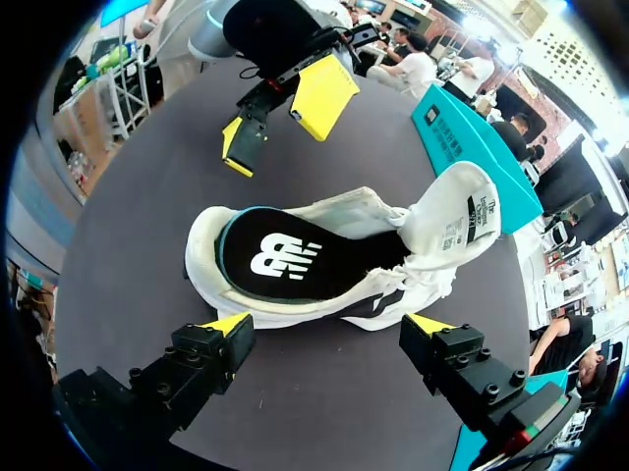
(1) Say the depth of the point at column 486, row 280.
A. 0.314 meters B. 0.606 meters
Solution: A
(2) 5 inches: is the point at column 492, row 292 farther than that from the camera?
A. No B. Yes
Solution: B
